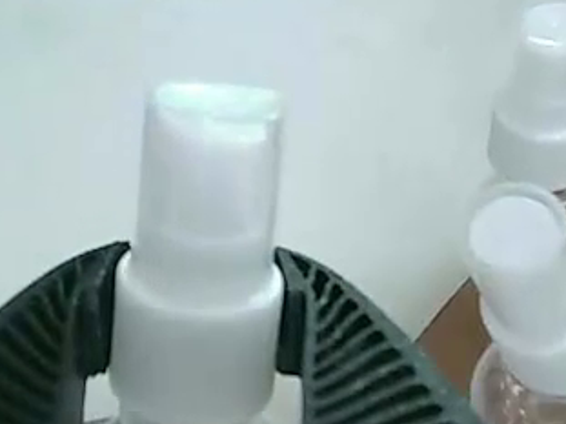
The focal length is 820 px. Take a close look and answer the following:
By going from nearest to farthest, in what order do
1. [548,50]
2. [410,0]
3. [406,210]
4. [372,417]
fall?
[372,417] → [548,50] → [406,210] → [410,0]

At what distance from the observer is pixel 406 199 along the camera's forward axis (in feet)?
1.185

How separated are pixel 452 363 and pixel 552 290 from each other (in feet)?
0.381

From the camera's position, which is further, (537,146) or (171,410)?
(537,146)

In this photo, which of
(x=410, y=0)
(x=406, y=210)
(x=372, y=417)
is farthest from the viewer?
(x=410, y=0)

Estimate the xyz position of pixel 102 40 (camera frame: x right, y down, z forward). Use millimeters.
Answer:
(-121, -115, 537)

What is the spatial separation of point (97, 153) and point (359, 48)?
0.514 feet

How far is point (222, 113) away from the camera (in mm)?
115

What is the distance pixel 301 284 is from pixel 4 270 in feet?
1.016

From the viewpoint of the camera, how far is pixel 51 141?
1.548ft

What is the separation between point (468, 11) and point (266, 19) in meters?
0.123

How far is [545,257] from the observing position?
0.450 feet

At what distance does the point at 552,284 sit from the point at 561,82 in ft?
0.173

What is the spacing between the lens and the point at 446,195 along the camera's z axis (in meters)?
0.356

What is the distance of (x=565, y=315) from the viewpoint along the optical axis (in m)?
0.146

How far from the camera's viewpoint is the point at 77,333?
113mm

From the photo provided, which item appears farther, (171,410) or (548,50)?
(548,50)

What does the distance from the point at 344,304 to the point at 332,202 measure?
250 mm

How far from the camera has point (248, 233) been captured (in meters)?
0.119

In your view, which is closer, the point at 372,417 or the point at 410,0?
the point at 372,417

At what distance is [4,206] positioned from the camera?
0.439 m

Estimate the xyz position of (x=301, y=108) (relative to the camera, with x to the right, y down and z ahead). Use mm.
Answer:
(10, -54, 426)

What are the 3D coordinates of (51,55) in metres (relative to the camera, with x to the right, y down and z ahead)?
(-0.158, -0.107, 0.546)
